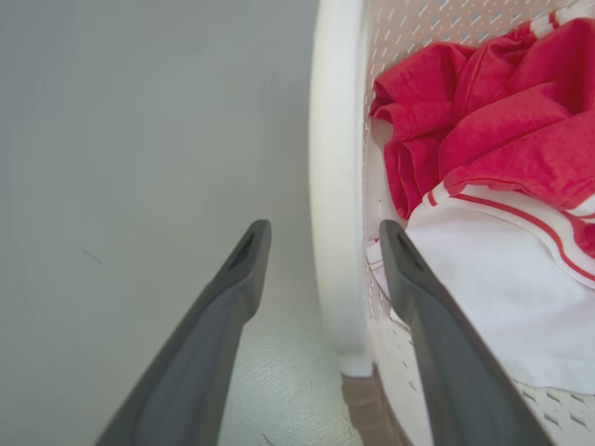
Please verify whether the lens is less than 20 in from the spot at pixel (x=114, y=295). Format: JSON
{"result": true}
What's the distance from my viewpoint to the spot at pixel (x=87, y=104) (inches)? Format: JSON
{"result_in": 9}
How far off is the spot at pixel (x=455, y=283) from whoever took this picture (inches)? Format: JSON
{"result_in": 6}
